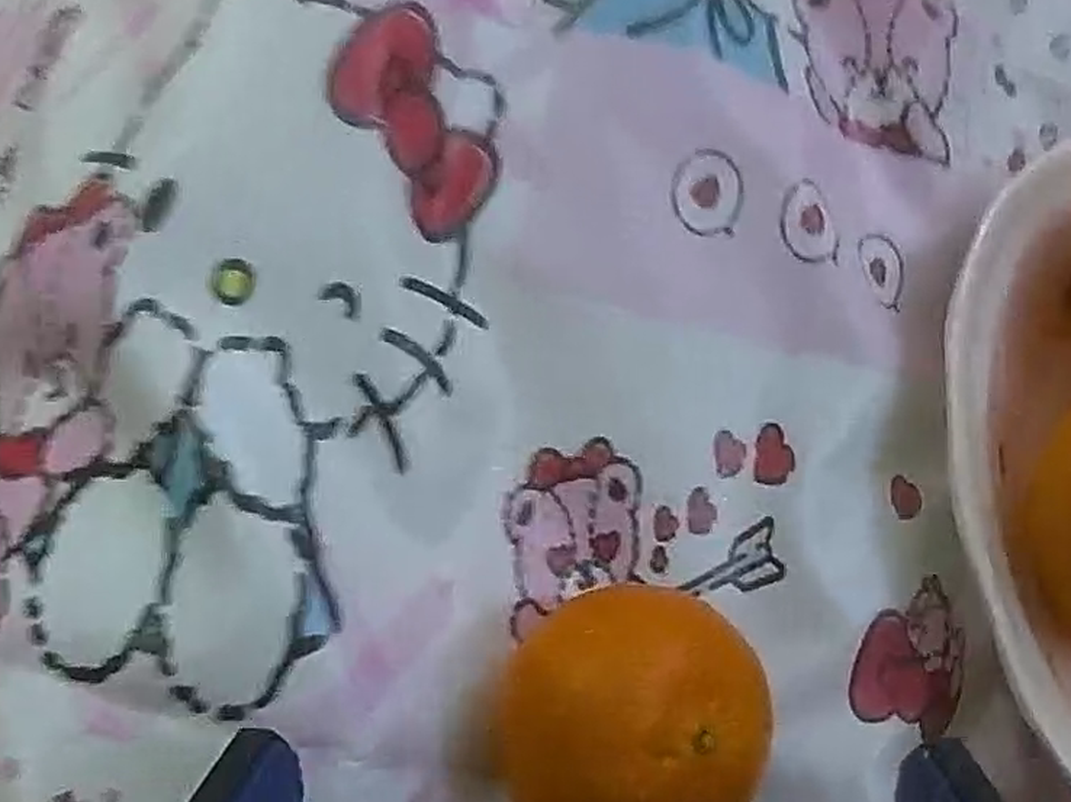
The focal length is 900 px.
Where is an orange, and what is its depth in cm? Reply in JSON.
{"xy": [634, 720], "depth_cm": 12.6}
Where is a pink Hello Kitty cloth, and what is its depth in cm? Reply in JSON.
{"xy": [425, 92], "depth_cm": 15.4}
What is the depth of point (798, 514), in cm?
16.5
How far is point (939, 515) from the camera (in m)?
0.171
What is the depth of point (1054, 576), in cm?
15.9
